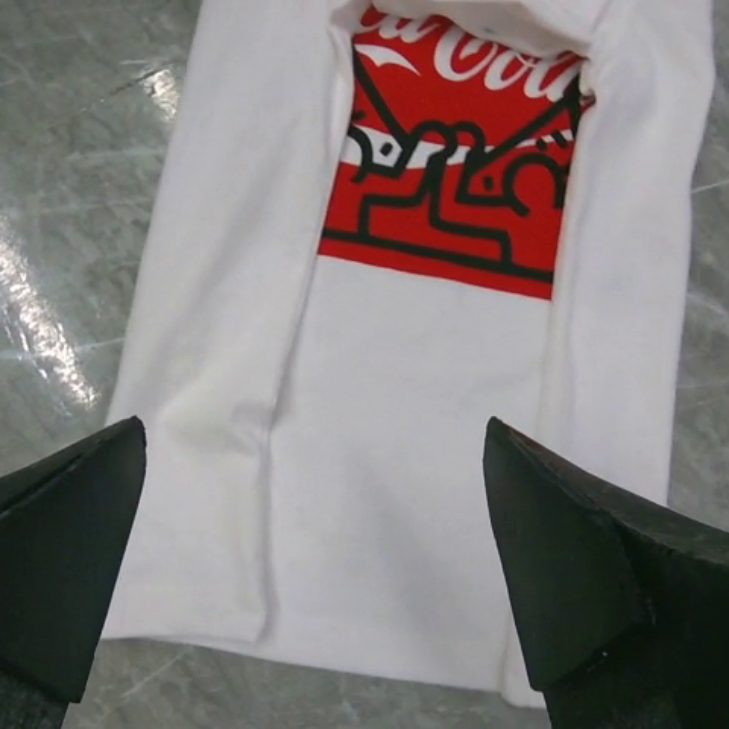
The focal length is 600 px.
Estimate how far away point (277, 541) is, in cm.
32.0
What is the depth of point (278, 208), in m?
0.34
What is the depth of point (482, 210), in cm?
34.7
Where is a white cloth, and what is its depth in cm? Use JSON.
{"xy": [315, 394], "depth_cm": 32.8}
